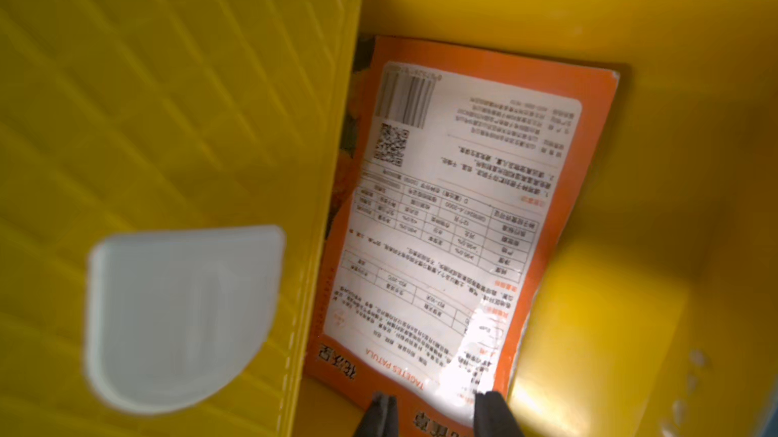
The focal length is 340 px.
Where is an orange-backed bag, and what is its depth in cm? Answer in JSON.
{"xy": [481, 125], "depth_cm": 13.6}
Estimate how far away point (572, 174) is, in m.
0.124
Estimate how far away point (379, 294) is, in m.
0.163
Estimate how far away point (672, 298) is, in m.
0.126
